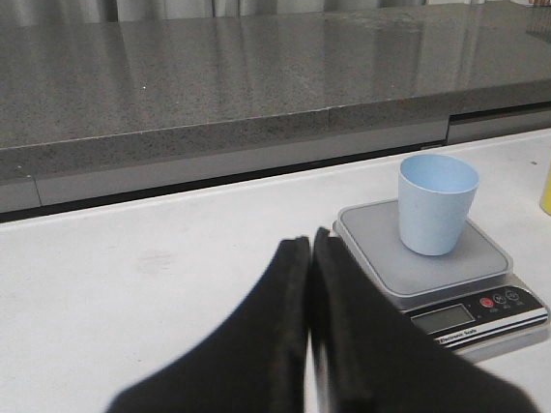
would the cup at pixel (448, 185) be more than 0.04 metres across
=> yep
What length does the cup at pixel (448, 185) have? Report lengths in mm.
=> 101 millimetres
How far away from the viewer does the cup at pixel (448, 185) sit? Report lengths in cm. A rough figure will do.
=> 49 centimetres
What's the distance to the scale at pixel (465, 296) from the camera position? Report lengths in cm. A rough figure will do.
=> 45 centimetres
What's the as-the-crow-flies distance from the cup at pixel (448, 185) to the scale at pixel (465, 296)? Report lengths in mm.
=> 109 millimetres
